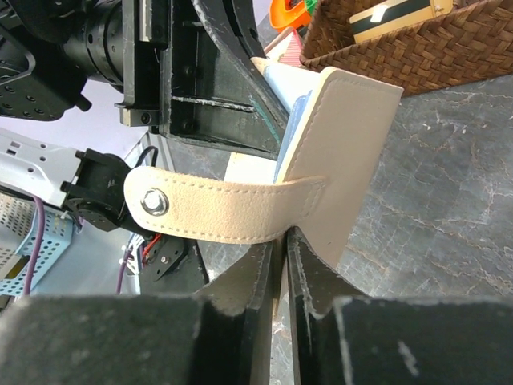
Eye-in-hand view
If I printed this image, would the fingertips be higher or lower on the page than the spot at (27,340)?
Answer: In the image, the fingertips appear higher than the spot at (27,340).
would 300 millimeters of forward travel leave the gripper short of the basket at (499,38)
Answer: No.
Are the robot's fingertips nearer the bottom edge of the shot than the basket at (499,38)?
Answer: Yes.
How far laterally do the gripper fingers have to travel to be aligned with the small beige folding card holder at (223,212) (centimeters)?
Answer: About 1.8 centimeters left, I think.
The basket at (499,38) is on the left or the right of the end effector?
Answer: It's right for the basket at (499,38).
